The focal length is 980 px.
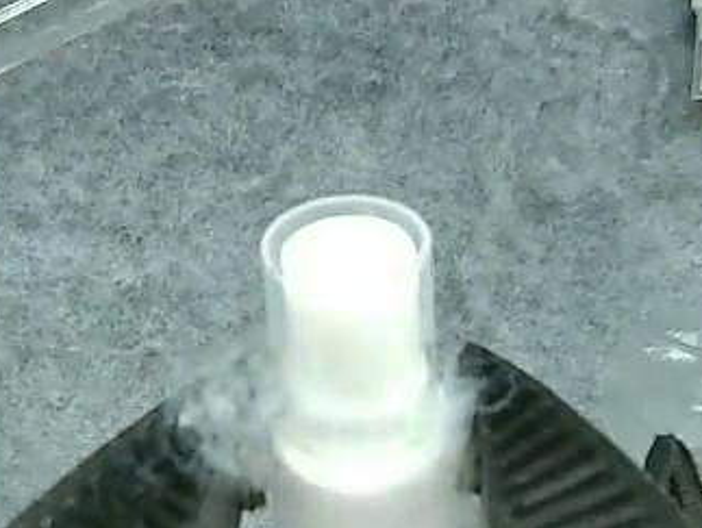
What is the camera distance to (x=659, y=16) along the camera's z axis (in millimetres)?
280

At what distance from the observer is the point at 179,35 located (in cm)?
26.5

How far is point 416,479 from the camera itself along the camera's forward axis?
0.359 ft

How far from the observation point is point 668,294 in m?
0.289

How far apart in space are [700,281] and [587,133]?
2.17 inches

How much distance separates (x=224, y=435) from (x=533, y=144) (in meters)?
0.190

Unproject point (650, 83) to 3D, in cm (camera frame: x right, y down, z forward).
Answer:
(8.5, -5.1, 28.2)

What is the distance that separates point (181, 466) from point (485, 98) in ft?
0.630

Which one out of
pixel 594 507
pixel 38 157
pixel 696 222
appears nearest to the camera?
pixel 594 507

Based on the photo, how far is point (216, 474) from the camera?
107 millimetres

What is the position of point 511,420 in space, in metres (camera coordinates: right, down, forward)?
(0.018, 0.018, 0.111)

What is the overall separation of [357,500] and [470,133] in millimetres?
183

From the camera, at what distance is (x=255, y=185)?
0.271 meters

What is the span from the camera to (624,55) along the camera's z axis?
11.02 inches

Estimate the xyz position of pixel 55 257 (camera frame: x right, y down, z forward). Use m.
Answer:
(-0.081, -0.002, 0.267)

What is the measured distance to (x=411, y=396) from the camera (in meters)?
0.107

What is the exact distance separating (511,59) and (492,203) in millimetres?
41

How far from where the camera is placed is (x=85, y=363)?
0.888ft

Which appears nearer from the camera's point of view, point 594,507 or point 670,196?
point 594,507

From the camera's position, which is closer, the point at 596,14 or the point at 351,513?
the point at 351,513

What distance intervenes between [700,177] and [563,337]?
6.1 cm

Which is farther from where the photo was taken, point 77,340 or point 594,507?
point 77,340

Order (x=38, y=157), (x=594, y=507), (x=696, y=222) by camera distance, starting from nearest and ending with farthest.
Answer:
(x=594, y=507), (x=38, y=157), (x=696, y=222)
